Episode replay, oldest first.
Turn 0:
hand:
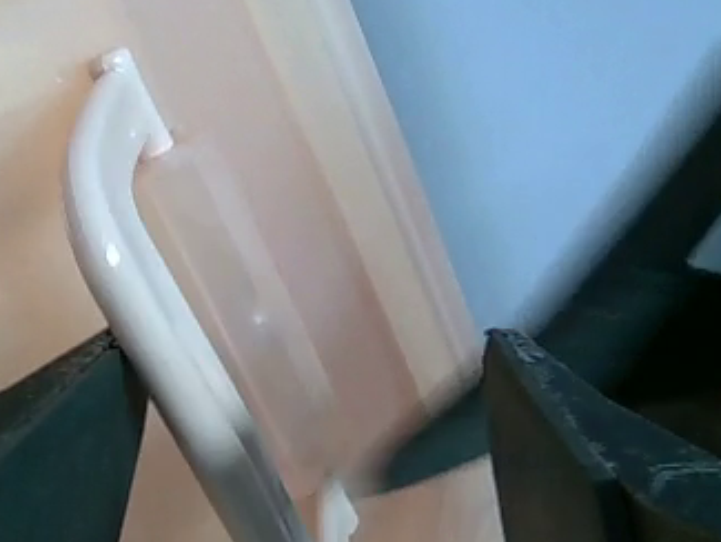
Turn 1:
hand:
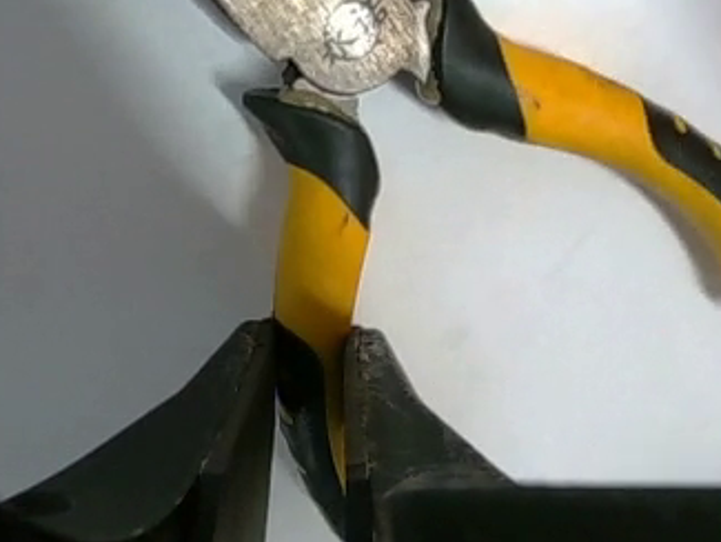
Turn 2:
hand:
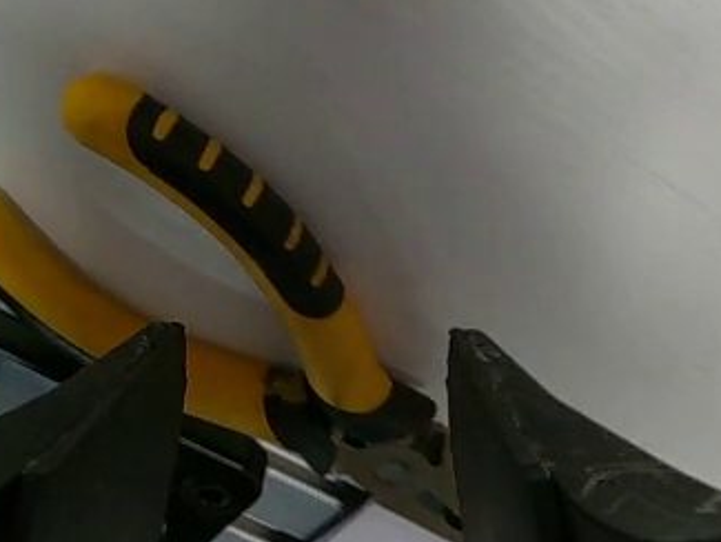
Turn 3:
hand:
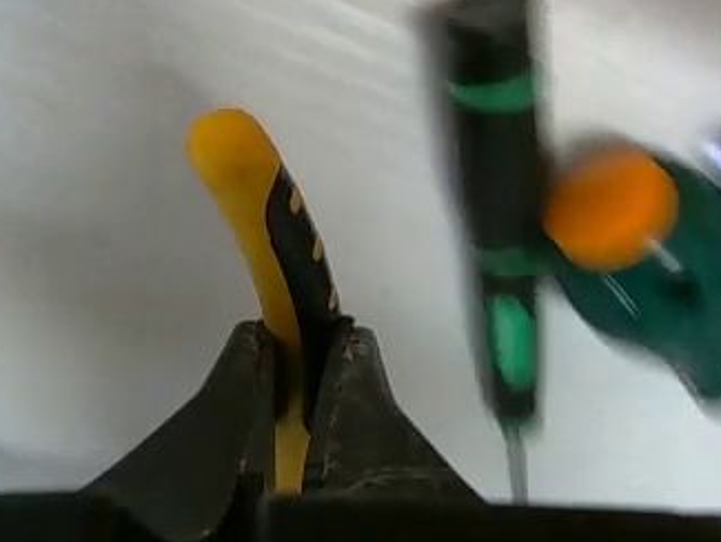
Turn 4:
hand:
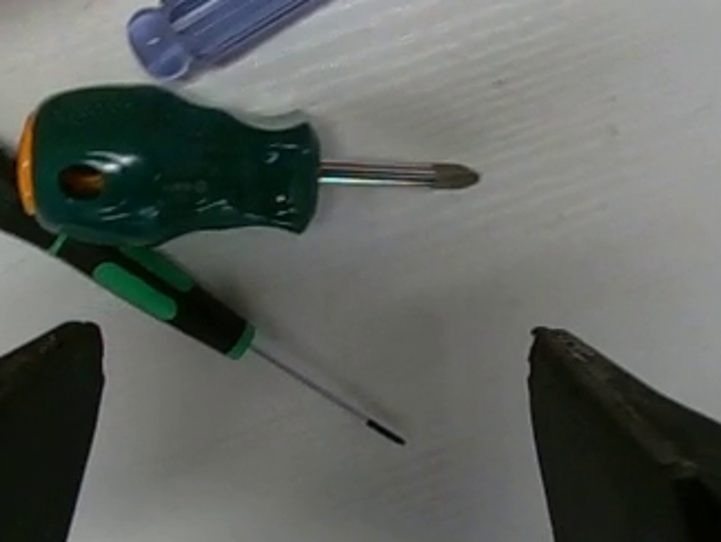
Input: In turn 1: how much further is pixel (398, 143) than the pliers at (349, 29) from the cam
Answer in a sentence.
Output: It's 0.9 in farther away.
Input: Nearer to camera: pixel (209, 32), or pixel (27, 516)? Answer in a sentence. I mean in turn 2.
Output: Pixel (27, 516) is nearer.
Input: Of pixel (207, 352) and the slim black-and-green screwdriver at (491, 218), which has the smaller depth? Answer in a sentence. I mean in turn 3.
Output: The nearer one is the slim black-and-green screwdriver at (491, 218).
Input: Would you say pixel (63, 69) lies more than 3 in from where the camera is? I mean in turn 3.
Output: yes
